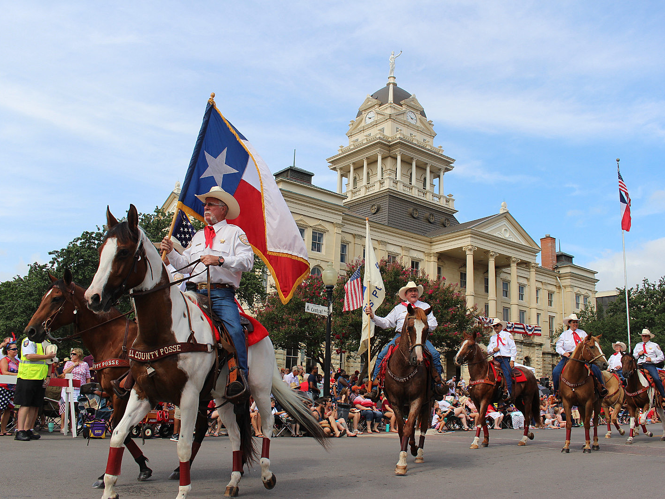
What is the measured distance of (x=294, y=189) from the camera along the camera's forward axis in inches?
1801

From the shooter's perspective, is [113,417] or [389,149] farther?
[389,149]

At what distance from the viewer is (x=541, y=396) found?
2738cm

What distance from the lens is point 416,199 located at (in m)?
59.2

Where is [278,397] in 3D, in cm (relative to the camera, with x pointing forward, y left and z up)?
(740, 67, -186)

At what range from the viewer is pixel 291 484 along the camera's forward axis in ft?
22.8

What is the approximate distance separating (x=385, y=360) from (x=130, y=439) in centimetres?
415

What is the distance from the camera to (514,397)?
13.0 metres

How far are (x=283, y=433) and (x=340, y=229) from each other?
107 ft

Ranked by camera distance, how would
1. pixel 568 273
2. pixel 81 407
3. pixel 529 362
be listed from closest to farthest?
pixel 81 407 < pixel 529 362 < pixel 568 273

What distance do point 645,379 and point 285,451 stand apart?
962cm

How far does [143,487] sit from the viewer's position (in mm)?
6564

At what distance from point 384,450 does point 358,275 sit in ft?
24.5

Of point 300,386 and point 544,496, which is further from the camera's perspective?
point 300,386

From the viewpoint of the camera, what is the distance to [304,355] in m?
42.9

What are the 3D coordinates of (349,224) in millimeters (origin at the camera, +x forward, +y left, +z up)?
(50228, -1486, 2158)

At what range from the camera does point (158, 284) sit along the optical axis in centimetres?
563

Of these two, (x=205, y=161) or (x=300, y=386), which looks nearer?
(x=205, y=161)

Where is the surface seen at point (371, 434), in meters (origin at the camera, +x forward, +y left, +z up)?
(17.82, -1.18, -5.62)

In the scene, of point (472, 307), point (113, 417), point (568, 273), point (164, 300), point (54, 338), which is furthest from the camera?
point (568, 273)

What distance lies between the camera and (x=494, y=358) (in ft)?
43.0

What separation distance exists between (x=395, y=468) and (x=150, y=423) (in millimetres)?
6992

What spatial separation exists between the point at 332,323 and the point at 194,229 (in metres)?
26.1
